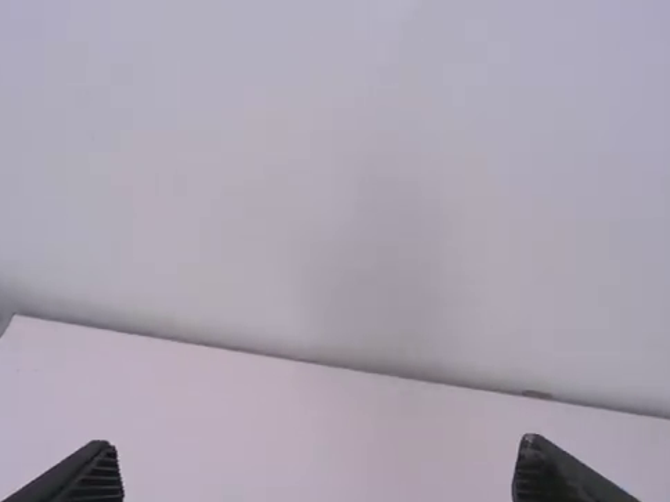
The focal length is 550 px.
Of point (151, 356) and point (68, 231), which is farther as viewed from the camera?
point (151, 356)

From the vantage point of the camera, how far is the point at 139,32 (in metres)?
0.348

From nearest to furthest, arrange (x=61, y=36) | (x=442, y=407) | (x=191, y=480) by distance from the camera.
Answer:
1. (x=61, y=36)
2. (x=191, y=480)
3. (x=442, y=407)

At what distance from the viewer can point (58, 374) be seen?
0.467 m

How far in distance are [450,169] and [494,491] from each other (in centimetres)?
29.5

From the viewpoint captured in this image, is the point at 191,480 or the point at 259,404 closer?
the point at 191,480

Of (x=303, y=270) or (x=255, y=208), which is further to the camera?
(x=303, y=270)

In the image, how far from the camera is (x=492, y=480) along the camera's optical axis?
0.496 metres

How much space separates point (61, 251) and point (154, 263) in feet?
0.271

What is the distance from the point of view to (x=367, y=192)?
428 mm

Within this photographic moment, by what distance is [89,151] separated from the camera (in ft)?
1.334

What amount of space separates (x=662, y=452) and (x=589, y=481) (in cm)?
61.2

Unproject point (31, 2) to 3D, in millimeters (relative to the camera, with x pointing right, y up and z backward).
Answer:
(-191, 157, -336)

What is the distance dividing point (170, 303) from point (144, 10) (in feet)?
0.880

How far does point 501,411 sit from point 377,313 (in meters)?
0.173

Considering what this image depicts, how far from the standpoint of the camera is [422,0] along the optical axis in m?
0.335

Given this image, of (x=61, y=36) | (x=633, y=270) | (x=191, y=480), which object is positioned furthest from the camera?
(x=633, y=270)

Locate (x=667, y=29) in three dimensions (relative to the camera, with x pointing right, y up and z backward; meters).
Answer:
(0.205, 0.137, -0.346)

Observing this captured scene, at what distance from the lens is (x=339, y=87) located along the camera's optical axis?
372 millimetres

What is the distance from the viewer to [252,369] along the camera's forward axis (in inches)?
20.55

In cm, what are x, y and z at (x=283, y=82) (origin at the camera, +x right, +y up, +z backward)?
(-3.5, 11.4, -37.0)

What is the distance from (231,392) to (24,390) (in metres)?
0.178

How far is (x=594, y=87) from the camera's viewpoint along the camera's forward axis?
37.1 cm
